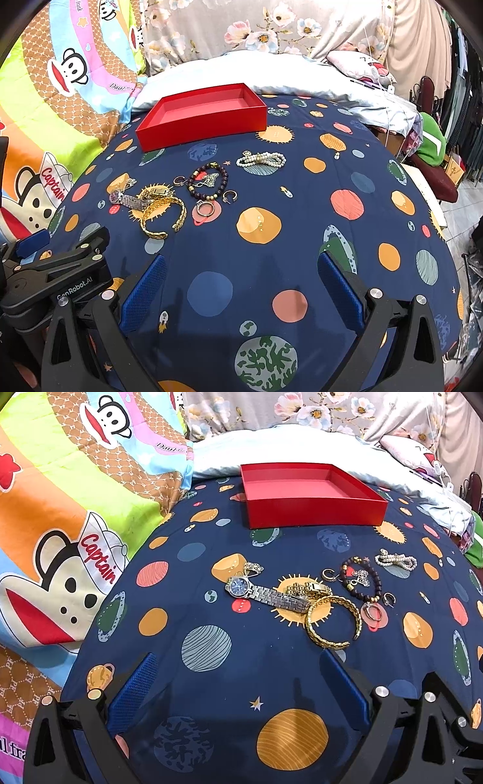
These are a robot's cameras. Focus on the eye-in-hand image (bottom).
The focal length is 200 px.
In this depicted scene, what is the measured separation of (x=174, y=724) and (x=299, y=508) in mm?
303

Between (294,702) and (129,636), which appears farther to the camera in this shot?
(129,636)

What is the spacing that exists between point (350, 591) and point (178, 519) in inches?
12.35

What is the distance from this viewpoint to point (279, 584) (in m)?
0.22

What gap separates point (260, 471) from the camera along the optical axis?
1.409ft

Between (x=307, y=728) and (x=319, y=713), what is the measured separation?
0.62 inches

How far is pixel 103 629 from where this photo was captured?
0.19 m

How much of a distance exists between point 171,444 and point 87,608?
0.62 metres

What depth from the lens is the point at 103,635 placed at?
0.19m

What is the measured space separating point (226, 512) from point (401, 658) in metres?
0.34

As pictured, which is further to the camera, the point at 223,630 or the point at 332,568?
the point at 332,568

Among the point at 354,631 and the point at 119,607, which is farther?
the point at 119,607

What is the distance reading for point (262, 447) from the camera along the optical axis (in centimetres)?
59.3

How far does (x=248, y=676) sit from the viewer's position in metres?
0.15

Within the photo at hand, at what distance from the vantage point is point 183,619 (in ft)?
0.64

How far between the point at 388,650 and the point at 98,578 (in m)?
0.37

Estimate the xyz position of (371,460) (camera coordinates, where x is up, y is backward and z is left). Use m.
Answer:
(0.529, -0.569, -0.540)

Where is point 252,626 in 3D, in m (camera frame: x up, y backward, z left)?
(-0.037, -0.184, -0.011)

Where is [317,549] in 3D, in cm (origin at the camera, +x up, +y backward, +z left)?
(5.2, -25.1, -10.3)

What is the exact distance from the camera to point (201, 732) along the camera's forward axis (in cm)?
12.3

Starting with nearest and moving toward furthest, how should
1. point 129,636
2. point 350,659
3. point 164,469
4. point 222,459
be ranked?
point 350,659 → point 129,636 → point 164,469 → point 222,459

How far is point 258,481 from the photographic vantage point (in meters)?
0.44

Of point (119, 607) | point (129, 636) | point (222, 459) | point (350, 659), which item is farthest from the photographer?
point (222, 459)
